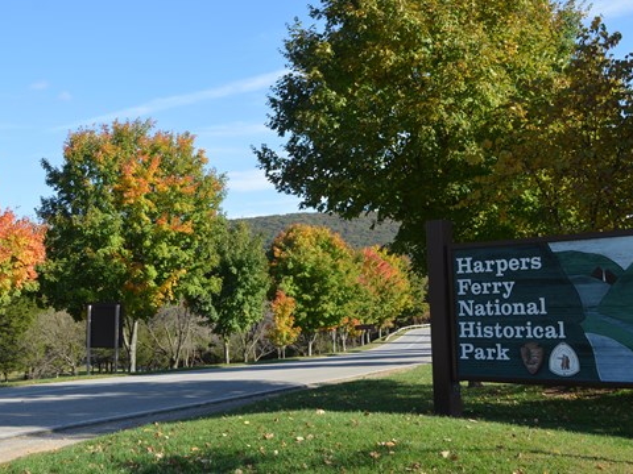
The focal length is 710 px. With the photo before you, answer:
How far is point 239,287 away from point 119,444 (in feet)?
117

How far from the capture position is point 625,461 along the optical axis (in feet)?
24.6

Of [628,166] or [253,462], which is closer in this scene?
[253,462]

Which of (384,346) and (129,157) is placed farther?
(384,346)

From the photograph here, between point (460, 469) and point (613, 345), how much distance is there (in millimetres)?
3910

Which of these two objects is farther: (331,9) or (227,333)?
(227,333)

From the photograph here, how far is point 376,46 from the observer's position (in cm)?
1488

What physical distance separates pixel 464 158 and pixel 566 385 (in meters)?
5.82

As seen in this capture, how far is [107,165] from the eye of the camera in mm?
32841

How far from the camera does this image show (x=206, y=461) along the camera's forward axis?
7758 mm

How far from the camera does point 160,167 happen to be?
35027mm

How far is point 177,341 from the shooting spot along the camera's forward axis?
47902 millimetres

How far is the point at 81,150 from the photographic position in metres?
32.8

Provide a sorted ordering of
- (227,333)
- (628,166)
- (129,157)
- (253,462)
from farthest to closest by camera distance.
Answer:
(227,333) → (129,157) → (628,166) → (253,462)

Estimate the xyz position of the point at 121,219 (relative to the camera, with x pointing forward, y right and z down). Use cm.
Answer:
(3250, -905, -83)

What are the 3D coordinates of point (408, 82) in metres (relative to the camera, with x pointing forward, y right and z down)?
(15.23, 1.96, -3.32)

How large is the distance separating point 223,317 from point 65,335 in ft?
35.9

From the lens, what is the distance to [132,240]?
1290 inches

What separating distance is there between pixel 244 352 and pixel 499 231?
41541mm

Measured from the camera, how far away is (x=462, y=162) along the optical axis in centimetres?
1537

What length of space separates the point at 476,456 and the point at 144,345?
48371mm

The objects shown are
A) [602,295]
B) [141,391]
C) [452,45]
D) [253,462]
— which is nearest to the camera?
[253,462]

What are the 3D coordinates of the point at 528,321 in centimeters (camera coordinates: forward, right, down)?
(1037, 306, 123)
